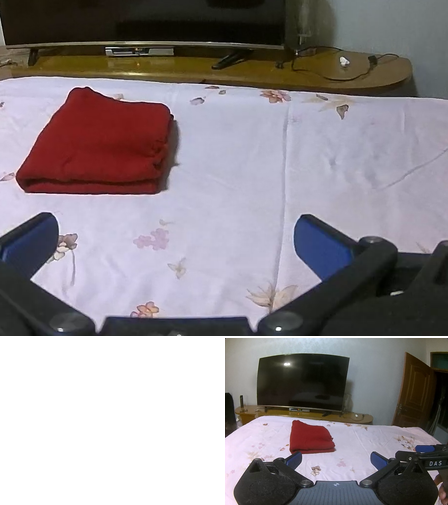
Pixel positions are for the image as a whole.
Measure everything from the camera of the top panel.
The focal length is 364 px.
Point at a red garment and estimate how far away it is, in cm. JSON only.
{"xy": [101, 144], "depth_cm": 56.7}
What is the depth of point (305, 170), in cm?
50.0
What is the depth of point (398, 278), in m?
0.077
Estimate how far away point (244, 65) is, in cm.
120.4
